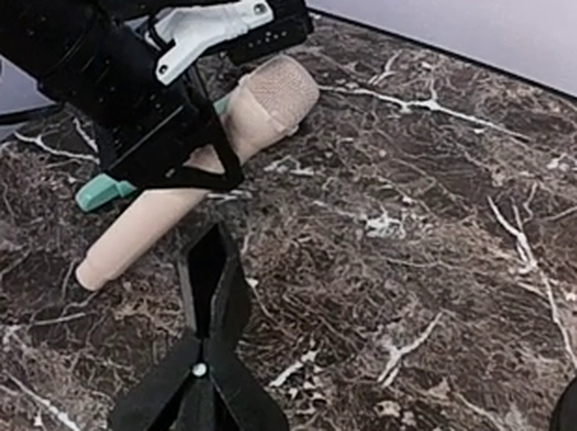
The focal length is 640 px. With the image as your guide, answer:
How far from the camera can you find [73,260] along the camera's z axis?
20.19 inches

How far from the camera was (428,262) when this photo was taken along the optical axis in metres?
0.475

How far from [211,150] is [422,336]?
7.52 inches

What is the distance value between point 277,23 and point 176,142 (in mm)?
89

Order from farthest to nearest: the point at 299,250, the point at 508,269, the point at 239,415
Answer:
1. the point at 299,250
2. the point at 508,269
3. the point at 239,415

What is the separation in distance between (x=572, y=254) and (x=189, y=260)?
0.371 metres

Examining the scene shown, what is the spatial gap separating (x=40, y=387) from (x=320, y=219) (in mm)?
254

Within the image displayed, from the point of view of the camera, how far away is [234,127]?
0.400 metres

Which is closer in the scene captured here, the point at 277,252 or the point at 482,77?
the point at 277,252

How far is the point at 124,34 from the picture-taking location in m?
0.330

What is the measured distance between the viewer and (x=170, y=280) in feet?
1.605

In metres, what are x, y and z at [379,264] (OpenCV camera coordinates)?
(0.069, 0.037, 0.480)

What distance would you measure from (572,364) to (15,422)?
15.28 inches

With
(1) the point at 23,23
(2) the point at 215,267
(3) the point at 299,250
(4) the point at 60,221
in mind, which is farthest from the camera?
(4) the point at 60,221

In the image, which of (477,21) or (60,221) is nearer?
(60,221)

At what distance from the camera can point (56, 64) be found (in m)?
0.309

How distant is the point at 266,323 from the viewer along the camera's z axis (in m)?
0.454

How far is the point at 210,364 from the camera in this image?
0.175 metres

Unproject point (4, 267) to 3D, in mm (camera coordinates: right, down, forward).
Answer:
(-243, 47, 513)

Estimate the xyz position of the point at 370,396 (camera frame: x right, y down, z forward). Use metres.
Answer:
(0.054, 0.118, 0.405)

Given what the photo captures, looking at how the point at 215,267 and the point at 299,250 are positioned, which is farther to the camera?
the point at 299,250

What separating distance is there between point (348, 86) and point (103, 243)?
307 mm

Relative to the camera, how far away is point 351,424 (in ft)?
1.291
